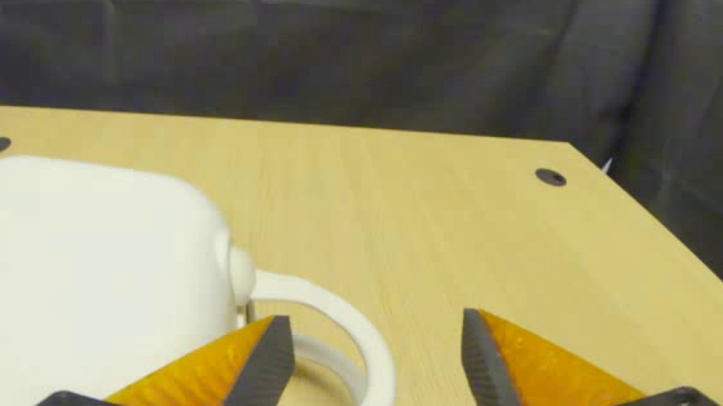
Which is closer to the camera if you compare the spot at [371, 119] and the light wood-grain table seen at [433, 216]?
The light wood-grain table seen at [433, 216].
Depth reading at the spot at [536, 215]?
23.2 in.
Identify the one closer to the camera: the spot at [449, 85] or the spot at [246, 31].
The spot at [246, 31].
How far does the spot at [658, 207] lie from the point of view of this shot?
34.8 in.
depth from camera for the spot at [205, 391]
4.0 in.
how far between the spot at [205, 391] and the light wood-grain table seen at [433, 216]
18.9 in.
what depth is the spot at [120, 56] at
31.4 in.
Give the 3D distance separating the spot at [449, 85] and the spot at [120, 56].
31.5 in.
